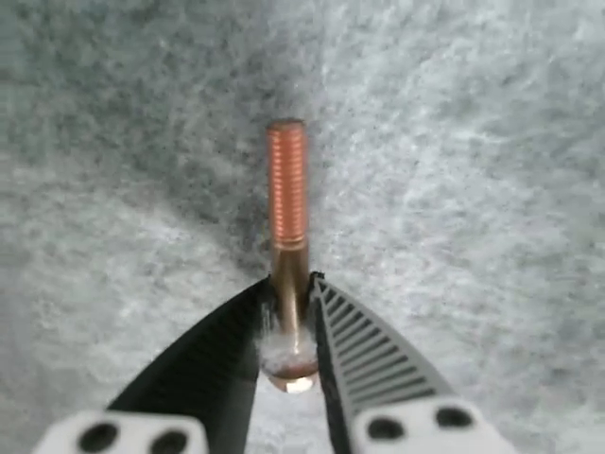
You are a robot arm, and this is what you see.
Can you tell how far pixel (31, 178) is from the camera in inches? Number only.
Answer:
4.7
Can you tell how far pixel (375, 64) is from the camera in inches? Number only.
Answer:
3.9
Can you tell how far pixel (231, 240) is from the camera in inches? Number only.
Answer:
5.0
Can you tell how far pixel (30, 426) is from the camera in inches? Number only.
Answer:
7.4
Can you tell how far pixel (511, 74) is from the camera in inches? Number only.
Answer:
3.8
